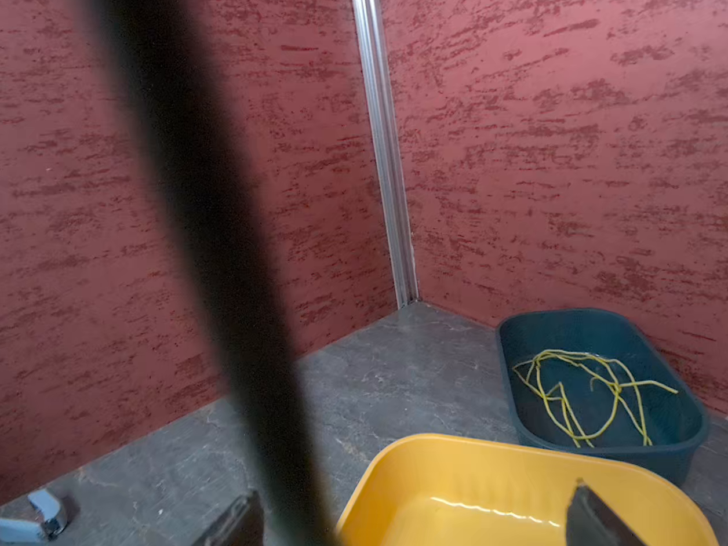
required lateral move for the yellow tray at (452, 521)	right
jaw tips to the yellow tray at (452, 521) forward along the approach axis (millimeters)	162
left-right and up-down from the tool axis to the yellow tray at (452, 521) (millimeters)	right by 41, down by 240
